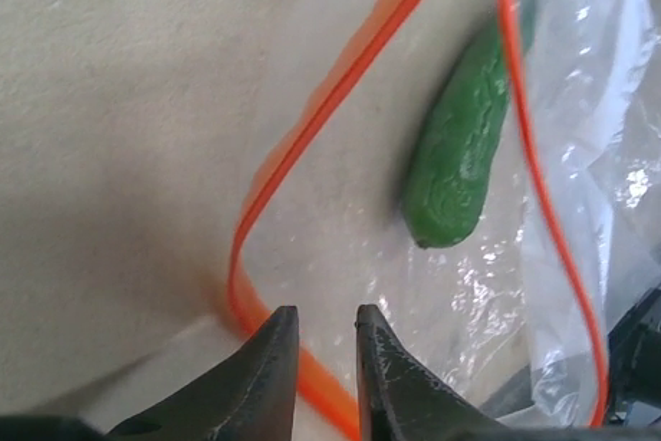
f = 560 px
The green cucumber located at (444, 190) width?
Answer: 29 mm
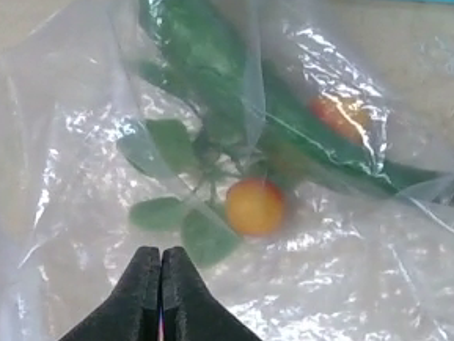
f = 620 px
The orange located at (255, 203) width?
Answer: 25 mm
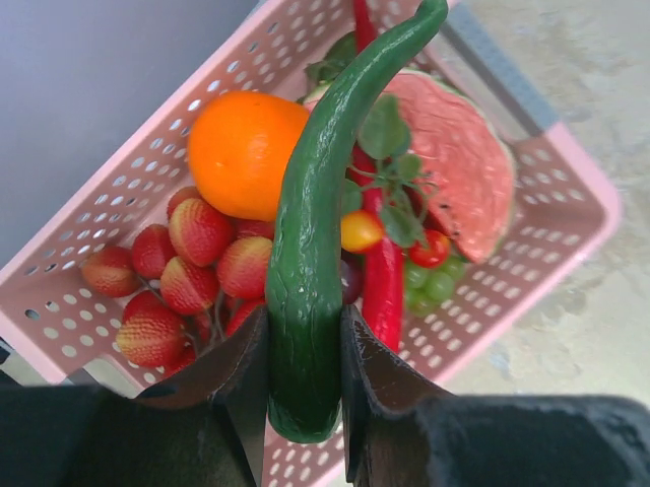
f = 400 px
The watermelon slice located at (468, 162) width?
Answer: 45 mm
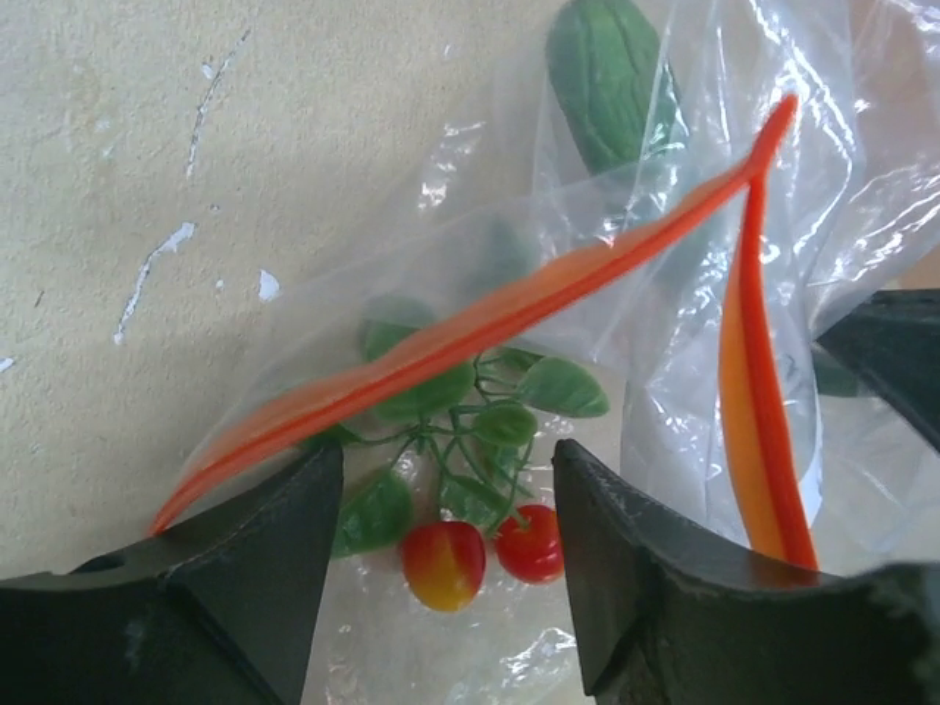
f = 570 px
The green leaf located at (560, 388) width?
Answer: 16 mm
